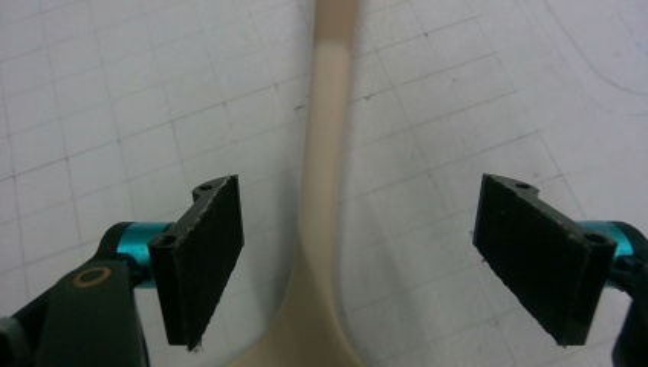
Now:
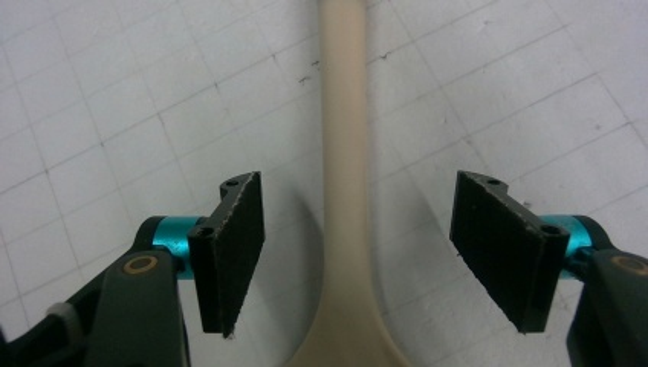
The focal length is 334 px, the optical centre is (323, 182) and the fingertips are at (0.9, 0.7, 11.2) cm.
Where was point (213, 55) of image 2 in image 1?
[225, 79]
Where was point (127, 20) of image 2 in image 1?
[157, 41]
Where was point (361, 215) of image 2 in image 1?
[329, 225]
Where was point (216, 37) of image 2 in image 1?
[230, 64]
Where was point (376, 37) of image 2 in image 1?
[362, 81]
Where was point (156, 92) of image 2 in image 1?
[172, 103]
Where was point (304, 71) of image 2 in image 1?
[300, 101]
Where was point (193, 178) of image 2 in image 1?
[193, 178]
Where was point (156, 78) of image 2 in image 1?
[174, 92]
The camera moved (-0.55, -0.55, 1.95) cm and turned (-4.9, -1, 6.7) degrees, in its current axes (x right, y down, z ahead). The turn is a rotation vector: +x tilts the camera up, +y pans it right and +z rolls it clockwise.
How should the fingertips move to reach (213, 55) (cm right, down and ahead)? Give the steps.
In image 1: (225, 79)
Lens distortion: small
With the camera's turn undone = (225, 79) rotated by (4.9, 1, -6.7) degrees = (215, 60)
Disparity in y = 60 - 55 = 5 px, too small to triangulate
Depth by eye: about 12.3 cm
Right of the camera = (x - centre x) * depth / focal length = (213 - 323) * 12.3 / 334 = -4.1 cm
Down from the camera = (y - centre y) * depth / focal length = (55 - 182) * 12.3 / 334 = -4.7 cm
Offset = (right, down, depth) - fingertips = (-4.1, -4.7, 12.3) - (0.9, 0.7, 11.2) = (-5.0, -5.4, 1.1) cm
Between the fingers? no
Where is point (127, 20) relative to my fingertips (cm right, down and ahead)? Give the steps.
In image 1: (157, 41)
Lens distortion: small
With the camera's turn undone = (157, 41) rotated by (4.9, 1, -6.7) degrees = (141, 29)
Disparity in x = 141 - 127 = 14 px
Pixels from centre = 141 - 323 = -182 px
Depth = (focal length * move right - pixels from centre * move ahead) / disparity = (334 * (-0.55) - (-182) * 1.95) / 14 = (-183.7 - (-354.9)) / 14 = 171.2 / 14 = 12.2 cm
Right of the camera: about -7.3 cm
Down from the camera: about -6.0 cm
Offset = (right, down, depth) - fingertips = (-7.3, -6.0, 12.2) - (0.9, 0.7, 11.2) = (-8.2, -6.7, 1.0) cm
Between the fingers? no
